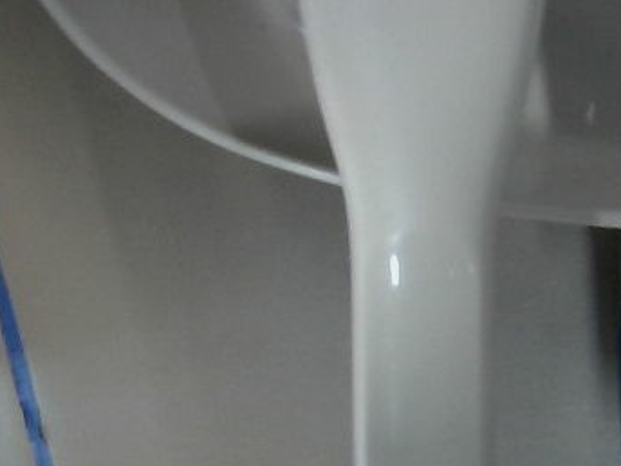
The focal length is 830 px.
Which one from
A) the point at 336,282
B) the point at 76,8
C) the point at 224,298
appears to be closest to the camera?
the point at 76,8

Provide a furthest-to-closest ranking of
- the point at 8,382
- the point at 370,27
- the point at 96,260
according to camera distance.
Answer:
the point at 8,382
the point at 96,260
the point at 370,27

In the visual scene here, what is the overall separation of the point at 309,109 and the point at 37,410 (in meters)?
0.205

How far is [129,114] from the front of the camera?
0.867 feet

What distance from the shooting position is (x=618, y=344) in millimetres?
201

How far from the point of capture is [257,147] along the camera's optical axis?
0.175 metres

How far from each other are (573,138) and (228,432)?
155mm

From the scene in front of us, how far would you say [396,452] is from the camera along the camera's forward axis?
0.127 meters

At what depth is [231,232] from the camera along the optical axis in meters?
0.256

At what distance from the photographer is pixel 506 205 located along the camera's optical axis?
0.558 feet

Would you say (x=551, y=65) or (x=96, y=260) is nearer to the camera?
(x=551, y=65)

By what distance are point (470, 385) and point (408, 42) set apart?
52mm

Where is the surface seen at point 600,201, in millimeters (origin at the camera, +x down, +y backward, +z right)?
(-7, -170, 60)

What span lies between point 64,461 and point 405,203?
10.07 inches

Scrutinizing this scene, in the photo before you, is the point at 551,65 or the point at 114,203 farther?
the point at 114,203

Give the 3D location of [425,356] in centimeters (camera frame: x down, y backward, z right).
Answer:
(1.9, -12.6, 1.7)

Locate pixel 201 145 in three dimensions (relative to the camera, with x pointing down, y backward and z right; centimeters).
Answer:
(-2.6, -25.3, -3.2)

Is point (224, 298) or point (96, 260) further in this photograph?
point (96, 260)

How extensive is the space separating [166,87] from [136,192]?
9.7 cm

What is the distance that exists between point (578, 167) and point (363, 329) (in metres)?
0.080

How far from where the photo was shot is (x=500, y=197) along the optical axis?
5.10 inches

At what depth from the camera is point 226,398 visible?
0.911 feet

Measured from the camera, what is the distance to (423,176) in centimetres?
12.4
